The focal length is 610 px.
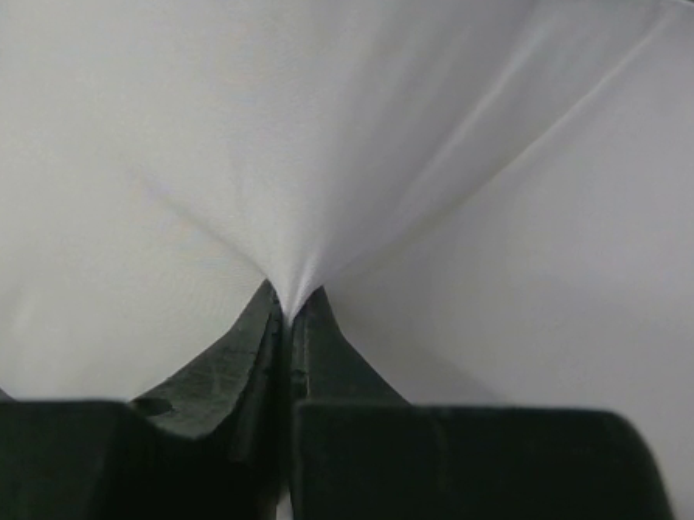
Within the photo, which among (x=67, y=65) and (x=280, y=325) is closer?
(x=280, y=325)

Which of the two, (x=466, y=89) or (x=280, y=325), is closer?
(x=280, y=325)

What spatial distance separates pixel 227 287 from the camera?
16.5 centimetres

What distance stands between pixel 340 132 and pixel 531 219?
0.225 feet

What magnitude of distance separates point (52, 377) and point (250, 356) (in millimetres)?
127

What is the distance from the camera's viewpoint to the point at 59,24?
18.5cm

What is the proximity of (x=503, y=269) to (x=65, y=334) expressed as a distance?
136mm

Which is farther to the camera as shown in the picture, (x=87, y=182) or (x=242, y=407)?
(x=87, y=182)

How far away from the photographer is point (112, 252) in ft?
0.585

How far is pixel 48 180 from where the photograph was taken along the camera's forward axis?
18.6 centimetres

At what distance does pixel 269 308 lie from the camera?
12.0cm

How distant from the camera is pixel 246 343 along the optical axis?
10.0 cm

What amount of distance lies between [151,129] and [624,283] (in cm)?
14.9

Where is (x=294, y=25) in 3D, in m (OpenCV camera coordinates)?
(-0.015, -0.065, 0.165)

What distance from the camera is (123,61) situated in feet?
0.577

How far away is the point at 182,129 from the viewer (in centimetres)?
16.9

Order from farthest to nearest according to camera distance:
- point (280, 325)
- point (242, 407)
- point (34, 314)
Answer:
point (34, 314)
point (280, 325)
point (242, 407)

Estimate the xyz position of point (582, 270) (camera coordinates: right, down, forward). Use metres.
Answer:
(0.072, 0.003, 0.190)

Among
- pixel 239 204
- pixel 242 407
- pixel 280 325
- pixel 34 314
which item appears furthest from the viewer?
pixel 34 314

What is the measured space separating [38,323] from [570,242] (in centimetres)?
16.9

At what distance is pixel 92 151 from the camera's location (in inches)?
7.13

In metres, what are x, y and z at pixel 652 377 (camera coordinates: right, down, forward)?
(0.092, 0.035, 0.190)

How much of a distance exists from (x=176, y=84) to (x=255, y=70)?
2.4 cm
